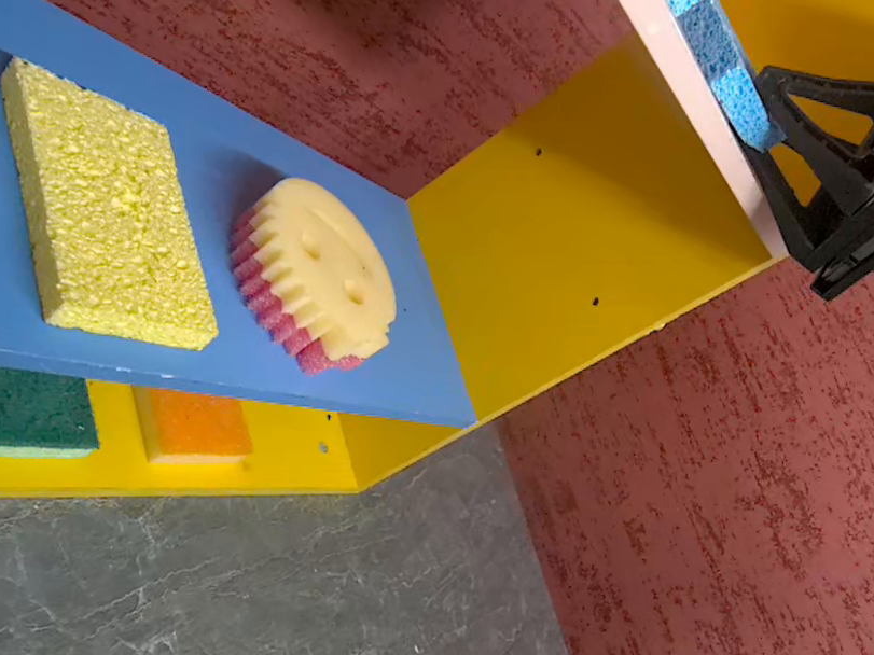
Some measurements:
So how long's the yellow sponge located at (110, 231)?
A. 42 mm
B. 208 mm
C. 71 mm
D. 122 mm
D.

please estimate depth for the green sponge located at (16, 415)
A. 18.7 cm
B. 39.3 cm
B.

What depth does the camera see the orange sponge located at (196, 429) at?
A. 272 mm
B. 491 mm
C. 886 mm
B.

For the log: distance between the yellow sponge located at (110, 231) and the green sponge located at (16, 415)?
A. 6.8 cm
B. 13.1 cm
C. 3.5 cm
B.

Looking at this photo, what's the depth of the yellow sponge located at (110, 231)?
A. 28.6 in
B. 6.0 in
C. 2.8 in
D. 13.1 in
D.

